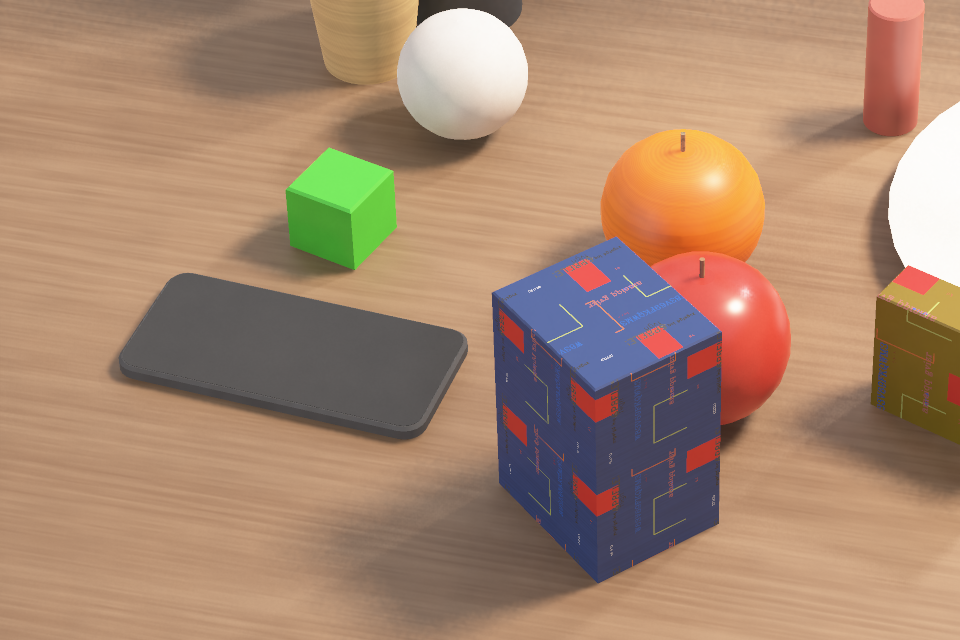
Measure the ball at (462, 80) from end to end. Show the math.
True size: about 6.5 cm
Opposite edges: (462, 9), (462, 139)
Size in the image = 139 - 9 = 130 px
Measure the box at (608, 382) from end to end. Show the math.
True size: about 14.7 cm
Opposite edges: (603, 242), (616, 574)
Size in the image = sqrt((616 - 603)^2 + (574 - 242)^2) = 332 px
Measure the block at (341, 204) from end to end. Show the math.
True size: about 5.1 cm
Opposite edges: (322, 257), (359, 159)
Size in the image = sqrt((359 - 322)^2 + (257 - 159)^2) = 105 px
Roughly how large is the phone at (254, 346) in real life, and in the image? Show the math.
True size: about 15.7 cm
Opposite edges: (140, 322), (447, 388)
Size in the image = sqrt((447 - 140)^2 + (388 - 322)^2) = 314 px
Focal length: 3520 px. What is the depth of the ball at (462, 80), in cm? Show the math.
Depth = focal length * true size / size in the image = 3520 * 6.5 / 130 = 176.0 cm
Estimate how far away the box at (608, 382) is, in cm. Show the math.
Depth = focal length * true size / size in the image = 3520 * 14.7 / 332 = 155.9 cm
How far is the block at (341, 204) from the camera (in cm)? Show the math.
Depth = focal length * true size / size in the image = 3520 * 5.1 / 105 = 171.0 cm
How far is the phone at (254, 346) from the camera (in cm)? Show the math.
Depth = focal length * true size / size in the image = 3520 * 15.7 / 314 = 176.0 cm
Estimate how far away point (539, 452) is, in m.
1.558
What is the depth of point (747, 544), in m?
1.576
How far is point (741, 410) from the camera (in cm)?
160.6
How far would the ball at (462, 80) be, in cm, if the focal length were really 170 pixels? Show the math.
Depth = focal length * true size / size in the image = 170 * 6.5 / 130 = 8.5 cm
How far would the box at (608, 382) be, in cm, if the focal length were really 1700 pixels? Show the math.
Depth = focal length * true size / size in the image = 1700 * 14.7 / 332 = 75.3 cm
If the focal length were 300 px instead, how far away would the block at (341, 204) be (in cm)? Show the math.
Depth = focal length * true size / size in the image = 300 * 5.1 / 105 = 14.6 cm
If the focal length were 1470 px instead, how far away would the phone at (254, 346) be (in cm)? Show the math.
Depth = focal length * true size / size in the image = 1470 * 15.7 / 314 = 73.5 cm
